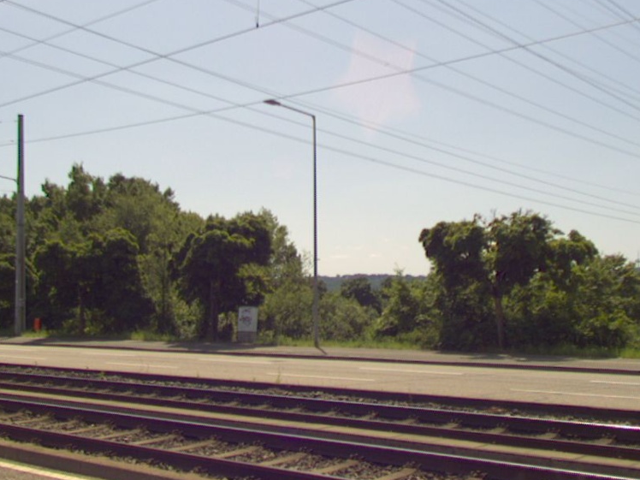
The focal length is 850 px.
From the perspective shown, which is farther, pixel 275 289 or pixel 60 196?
pixel 60 196

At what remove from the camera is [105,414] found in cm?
1188

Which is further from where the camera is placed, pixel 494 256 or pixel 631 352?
pixel 494 256

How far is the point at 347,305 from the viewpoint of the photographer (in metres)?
45.6

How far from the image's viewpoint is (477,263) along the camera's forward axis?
90.9 ft

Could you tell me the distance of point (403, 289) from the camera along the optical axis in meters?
31.2

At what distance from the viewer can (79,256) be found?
39265 millimetres

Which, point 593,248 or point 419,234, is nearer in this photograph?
point 593,248

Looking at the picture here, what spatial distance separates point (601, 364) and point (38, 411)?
15549 mm

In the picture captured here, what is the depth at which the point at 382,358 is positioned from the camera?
2620 cm

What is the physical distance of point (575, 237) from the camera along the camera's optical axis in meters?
26.4

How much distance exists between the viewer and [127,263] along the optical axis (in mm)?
39618

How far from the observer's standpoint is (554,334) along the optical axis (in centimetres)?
2667

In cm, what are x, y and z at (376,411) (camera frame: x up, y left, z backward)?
(-235, -80, -1197)

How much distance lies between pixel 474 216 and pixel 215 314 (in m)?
13.0

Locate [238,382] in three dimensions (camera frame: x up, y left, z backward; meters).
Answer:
(-2.78, 1.64, -16.89)

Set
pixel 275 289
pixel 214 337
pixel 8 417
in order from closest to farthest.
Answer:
pixel 8 417 < pixel 214 337 < pixel 275 289

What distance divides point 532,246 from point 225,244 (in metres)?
12.1

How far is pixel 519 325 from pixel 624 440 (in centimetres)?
1734

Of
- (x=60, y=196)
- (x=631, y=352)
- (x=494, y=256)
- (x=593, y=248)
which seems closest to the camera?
(x=631, y=352)

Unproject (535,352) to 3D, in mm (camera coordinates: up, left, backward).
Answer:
(-3327, -6459, -25888)

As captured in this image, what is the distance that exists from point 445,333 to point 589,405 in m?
14.9

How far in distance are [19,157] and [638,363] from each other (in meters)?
33.7
